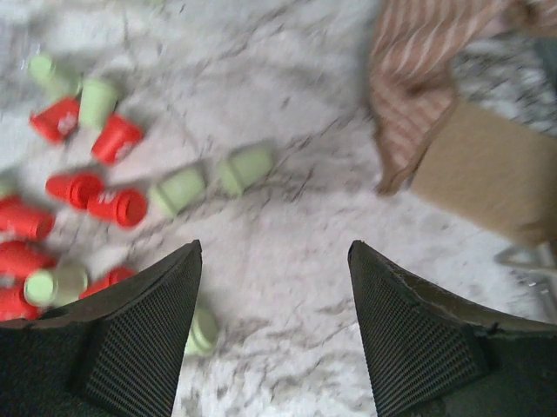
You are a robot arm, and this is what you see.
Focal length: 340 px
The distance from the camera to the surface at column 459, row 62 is 324 mm.
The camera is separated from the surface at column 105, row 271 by 309 mm.
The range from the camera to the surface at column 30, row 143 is 346 mm.
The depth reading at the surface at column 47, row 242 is 320 mm.
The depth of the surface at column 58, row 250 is 317 mm.
